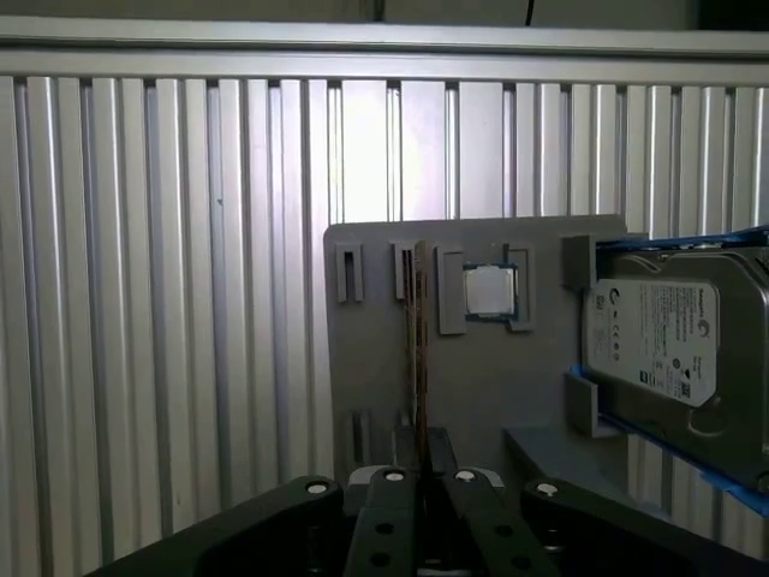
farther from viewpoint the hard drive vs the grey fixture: the grey fixture
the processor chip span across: 3.3cm
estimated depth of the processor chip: 30.8cm
